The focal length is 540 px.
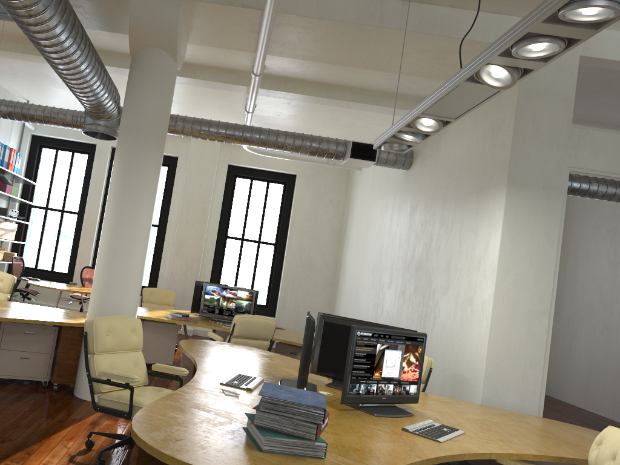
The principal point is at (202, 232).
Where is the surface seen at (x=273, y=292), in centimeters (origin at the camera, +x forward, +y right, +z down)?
(1221, 162, 137)

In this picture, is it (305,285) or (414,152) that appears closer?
(414,152)

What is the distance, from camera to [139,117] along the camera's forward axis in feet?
18.4

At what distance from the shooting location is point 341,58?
20.3ft

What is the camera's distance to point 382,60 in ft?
20.0

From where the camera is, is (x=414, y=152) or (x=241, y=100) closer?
(x=414, y=152)

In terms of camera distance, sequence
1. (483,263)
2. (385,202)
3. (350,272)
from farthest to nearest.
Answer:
(350,272) > (385,202) > (483,263)

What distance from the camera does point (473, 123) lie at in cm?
615

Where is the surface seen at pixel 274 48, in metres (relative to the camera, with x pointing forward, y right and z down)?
(6.20, 0.83, -2.13)

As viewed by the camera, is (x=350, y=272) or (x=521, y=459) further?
(x=350, y=272)

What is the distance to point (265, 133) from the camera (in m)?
8.11

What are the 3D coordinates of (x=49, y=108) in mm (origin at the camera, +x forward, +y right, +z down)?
(8933, -2552, -2060)

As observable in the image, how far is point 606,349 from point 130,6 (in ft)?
33.8

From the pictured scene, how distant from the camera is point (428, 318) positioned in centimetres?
654

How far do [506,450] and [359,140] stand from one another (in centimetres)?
811

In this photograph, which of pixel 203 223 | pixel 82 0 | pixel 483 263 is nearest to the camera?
pixel 483 263

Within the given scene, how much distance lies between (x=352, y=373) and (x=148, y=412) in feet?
4.73

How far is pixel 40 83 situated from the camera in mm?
10101

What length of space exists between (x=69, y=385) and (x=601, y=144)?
594cm

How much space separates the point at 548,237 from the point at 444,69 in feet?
7.15

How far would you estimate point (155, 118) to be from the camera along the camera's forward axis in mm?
5649

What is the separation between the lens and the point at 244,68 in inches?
305

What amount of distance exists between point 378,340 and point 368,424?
1.97ft
